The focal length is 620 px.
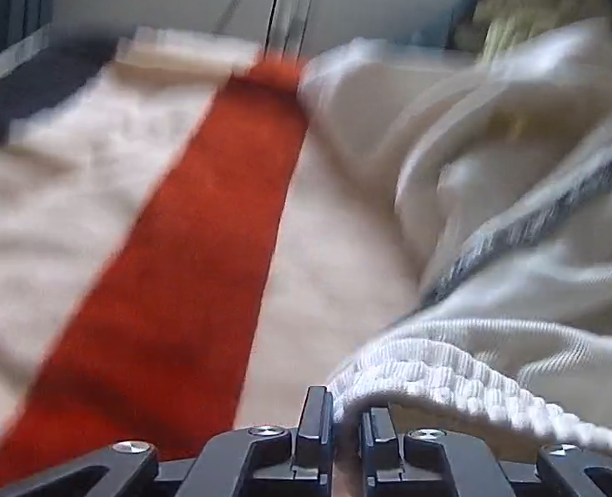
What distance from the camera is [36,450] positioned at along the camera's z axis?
0.21 meters

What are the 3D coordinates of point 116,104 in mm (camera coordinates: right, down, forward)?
(-168, -126, 520)

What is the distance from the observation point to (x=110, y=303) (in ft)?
0.97

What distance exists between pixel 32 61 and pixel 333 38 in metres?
1.31

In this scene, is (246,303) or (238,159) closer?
(246,303)

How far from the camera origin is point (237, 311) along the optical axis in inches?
12.75

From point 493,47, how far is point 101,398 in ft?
4.53

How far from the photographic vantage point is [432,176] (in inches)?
16.30

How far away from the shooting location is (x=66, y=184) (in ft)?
1.24

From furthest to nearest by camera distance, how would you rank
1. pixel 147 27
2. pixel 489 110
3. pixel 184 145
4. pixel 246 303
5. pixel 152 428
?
pixel 147 27 > pixel 184 145 > pixel 489 110 > pixel 246 303 > pixel 152 428

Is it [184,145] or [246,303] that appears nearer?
[246,303]

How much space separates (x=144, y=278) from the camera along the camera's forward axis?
1.062 ft

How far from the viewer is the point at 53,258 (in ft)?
1.03

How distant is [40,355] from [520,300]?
21.9cm

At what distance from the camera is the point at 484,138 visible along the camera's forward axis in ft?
1.36

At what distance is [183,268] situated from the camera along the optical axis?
340 millimetres

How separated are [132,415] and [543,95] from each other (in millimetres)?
337

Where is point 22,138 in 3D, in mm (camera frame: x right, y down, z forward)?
(-195, -75, 391)

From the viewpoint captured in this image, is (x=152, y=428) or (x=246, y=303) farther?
(x=246, y=303)

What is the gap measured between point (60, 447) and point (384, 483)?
0.545ft

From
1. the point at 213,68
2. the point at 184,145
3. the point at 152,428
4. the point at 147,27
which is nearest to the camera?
the point at 152,428

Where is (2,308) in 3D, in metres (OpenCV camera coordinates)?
(-0.145, 0.028, 0.270)

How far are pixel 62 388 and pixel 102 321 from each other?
49 mm
